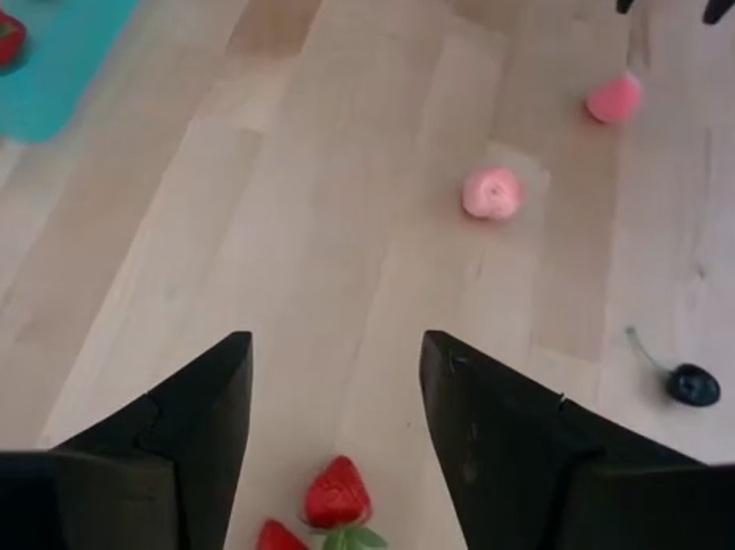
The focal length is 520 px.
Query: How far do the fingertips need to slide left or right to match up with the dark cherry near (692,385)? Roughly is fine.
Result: Around 21 cm right.
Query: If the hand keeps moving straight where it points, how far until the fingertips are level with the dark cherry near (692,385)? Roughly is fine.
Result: Something like 15 cm.
